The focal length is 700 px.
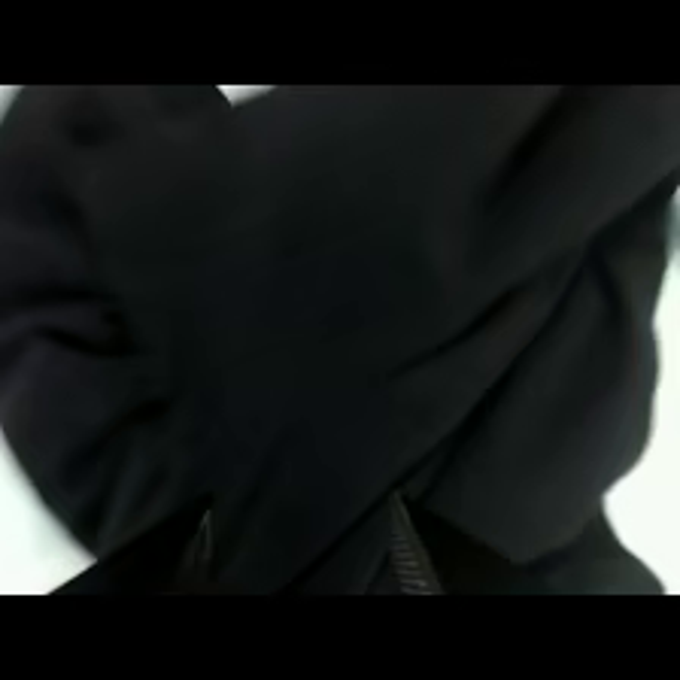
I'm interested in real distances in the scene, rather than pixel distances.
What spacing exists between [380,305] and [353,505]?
0.255 feet

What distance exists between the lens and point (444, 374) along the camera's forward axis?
265 mm

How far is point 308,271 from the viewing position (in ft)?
0.882

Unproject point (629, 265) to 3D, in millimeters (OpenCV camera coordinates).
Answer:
(127, -43, 265)

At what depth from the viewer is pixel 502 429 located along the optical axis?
265 millimetres

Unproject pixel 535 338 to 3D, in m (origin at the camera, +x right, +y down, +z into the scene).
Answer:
(0.092, -0.015, 0.267)

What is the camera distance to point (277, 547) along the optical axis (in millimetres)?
268

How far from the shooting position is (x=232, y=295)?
0.269 metres

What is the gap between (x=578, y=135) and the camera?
26.5cm

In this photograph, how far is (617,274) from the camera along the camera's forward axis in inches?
10.43

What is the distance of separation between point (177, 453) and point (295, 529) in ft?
0.178

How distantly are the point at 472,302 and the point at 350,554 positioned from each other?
107mm

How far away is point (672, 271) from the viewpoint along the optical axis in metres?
0.273

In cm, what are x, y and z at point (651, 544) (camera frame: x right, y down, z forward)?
(13.9, 6.5, 27.3)

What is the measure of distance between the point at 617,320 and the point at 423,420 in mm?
83

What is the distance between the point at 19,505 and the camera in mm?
270
